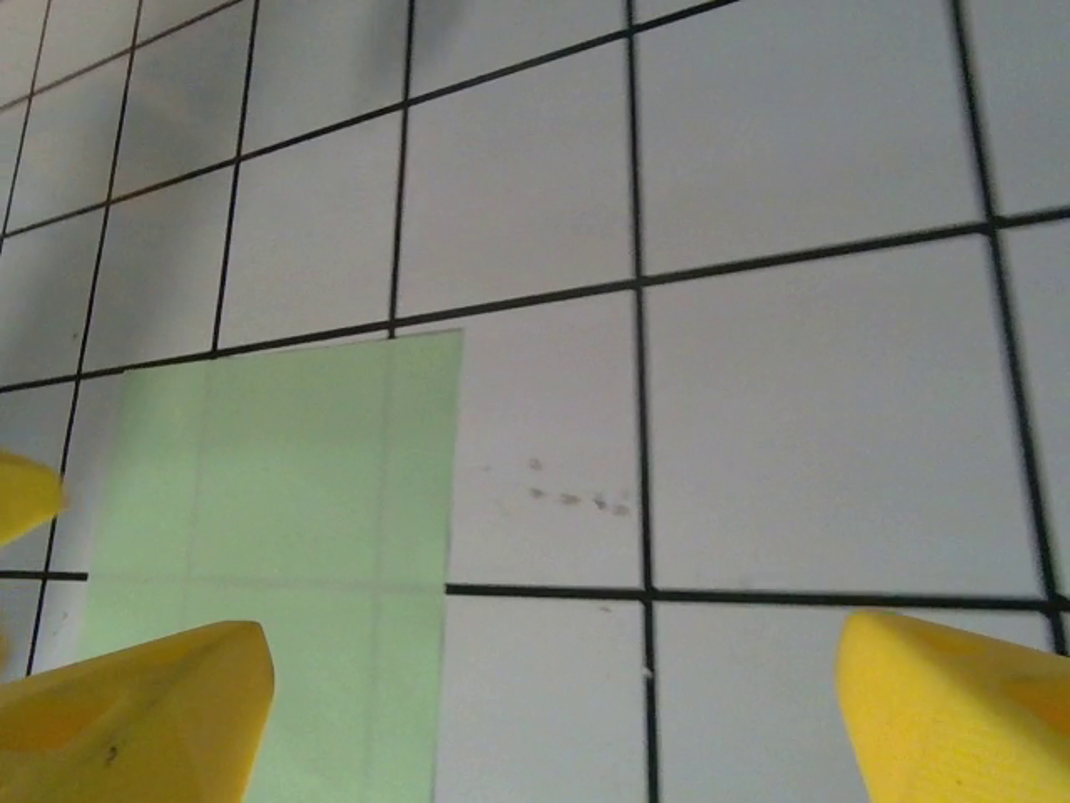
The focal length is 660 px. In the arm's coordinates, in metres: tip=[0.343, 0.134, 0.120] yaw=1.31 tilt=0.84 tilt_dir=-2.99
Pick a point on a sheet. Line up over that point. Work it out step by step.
Sheet: at (276, 502)
Where the gripper would land: (703, 625)
Error right in the picture ≈ -0.166 m
Error up in the picture ≈ 0.048 m
Picture right, in the arm's axes = (cos(yaw), sin(yaw)) = (cos(1.31), sin(1.31)) = (0.258, 0.966)
Picture up, in the arm's axes = (-sin(yaw), cos(yaw)) = (-0.966, 0.258)
Move = error right × picture right + error up × picture up = -0.166 × (0.258, 0.966) + 0.048 × (-0.966, 0.258) = (-0.089, -0.148) m
Goal = tip + move = (0.343, 0.134) + (-0.089, -0.148) = (0.254, -0.014) m
Length of the move = √((-0.089)² + (-0.148)²) = 0.173 m
Lined up before the move (within 0.02 m)? 0.173 ≥ 0.02, so no
